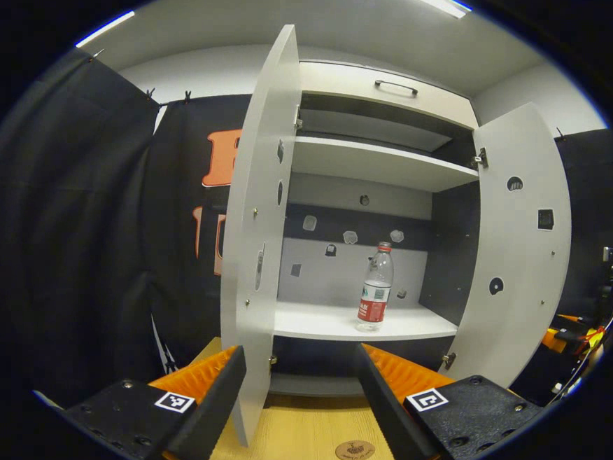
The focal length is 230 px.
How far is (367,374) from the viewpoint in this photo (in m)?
0.10

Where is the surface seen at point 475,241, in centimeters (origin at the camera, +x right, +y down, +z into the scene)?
(41.7, 2.4, 43.8)

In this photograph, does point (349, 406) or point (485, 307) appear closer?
point (485, 307)

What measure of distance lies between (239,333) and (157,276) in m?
0.76

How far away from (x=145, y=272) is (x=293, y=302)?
598mm

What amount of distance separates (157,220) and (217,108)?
651mm

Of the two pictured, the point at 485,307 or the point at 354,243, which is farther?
the point at 354,243

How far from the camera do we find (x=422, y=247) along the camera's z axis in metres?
0.69

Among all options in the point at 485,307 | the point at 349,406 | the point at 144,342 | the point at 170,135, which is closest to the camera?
the point at 485,307

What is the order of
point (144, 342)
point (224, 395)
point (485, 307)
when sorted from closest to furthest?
point (224, 395), point (485, 307), point (144, 342)

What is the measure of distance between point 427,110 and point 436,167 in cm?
18.2

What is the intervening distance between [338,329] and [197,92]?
142.0cm

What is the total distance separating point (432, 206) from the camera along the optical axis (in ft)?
2.26

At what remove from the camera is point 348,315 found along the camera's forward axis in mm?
536

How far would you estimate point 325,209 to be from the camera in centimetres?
69.5

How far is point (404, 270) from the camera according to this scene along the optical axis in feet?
2.26

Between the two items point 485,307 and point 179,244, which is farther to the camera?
point 179,244

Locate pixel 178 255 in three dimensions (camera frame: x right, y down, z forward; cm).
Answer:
(-52.4, 11.2, 80.7)

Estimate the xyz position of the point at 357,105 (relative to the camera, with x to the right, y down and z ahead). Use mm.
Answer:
(133, -371, 491)

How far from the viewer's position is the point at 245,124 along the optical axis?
173 millimetres

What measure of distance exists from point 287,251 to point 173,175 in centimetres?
63.3

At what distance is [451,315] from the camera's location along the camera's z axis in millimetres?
475

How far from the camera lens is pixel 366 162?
0.54 m
